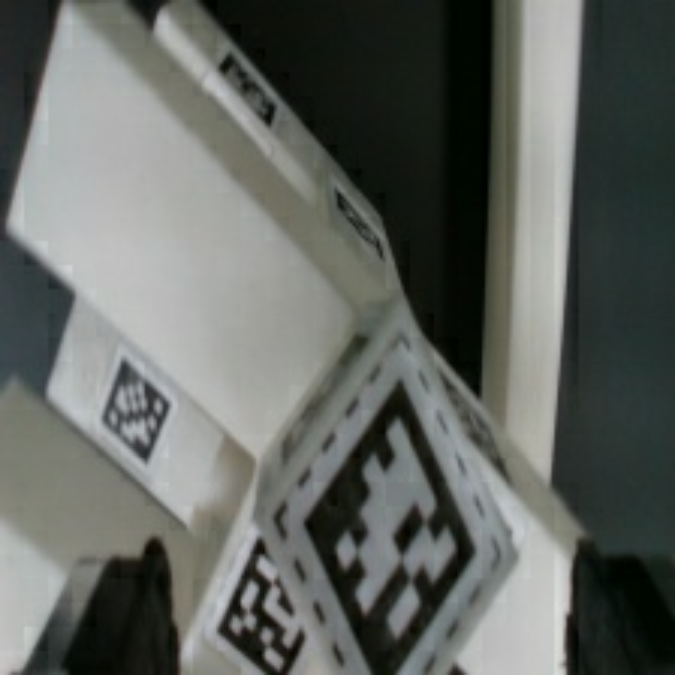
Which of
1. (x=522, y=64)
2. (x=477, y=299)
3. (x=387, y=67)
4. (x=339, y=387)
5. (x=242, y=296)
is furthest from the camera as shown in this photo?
(x=477, y=299)

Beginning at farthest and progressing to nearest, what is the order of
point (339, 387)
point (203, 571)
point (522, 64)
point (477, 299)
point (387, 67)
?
1. point (477, 299)
2. point (387, 67)
3. point (522, 64)
4. point (203, 571)
5. point (339, 387)

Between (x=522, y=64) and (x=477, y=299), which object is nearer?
(x=522, y=64)

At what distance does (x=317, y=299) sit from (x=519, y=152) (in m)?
0.106

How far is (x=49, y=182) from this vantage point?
9.4 cm

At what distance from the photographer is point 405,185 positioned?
0.202m

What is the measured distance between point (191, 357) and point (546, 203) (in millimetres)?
133

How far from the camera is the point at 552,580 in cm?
12.2

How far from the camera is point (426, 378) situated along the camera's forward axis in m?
0.074

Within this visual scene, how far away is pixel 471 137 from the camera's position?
0.657 ft

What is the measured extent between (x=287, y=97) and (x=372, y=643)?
0.145 meters

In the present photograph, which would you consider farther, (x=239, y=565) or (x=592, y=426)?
(x=592, y=426)

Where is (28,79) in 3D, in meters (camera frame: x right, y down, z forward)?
(-0.122, -0.055, 0.186)

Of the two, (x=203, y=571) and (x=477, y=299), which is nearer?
(x=203, y=571)

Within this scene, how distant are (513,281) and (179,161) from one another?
0.132 metres

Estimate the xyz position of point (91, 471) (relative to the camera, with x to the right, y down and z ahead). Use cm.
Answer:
(-7.5, 2.3, 14.3)

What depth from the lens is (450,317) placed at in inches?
8.49

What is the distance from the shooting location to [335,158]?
0.651ft

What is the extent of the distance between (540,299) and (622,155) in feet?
0.206

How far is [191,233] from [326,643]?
5.4 centimetres

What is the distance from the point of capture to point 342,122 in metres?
0.195

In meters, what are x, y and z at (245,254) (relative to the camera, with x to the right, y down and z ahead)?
(-0.020, -0.009, 0.099)

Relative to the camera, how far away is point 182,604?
0.442 feet
